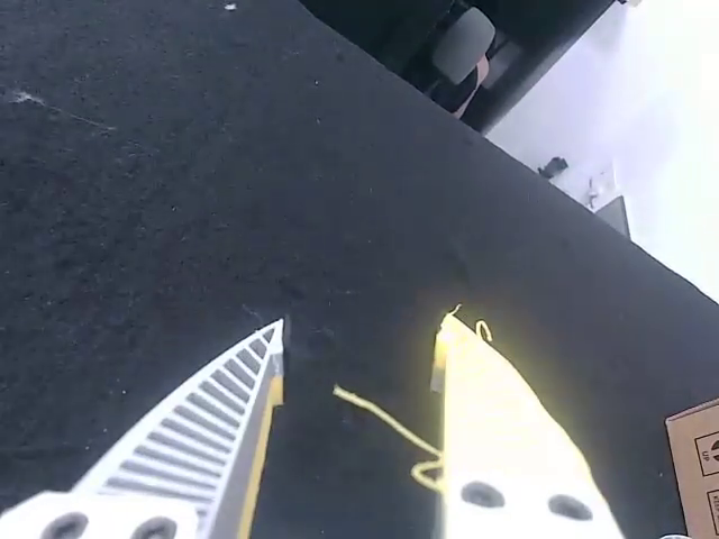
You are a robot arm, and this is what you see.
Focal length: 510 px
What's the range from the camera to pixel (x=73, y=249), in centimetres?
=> Approx. 21.6 cm.
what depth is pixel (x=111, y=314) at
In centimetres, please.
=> Approx. 20.6 cm.
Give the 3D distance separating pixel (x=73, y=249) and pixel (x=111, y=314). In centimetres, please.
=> Approx. 3.4 cm.
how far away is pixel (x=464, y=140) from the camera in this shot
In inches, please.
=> Approx. 16.7 in.
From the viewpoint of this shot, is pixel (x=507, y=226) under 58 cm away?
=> Yes.
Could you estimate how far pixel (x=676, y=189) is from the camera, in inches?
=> Approx. 45.8 in.
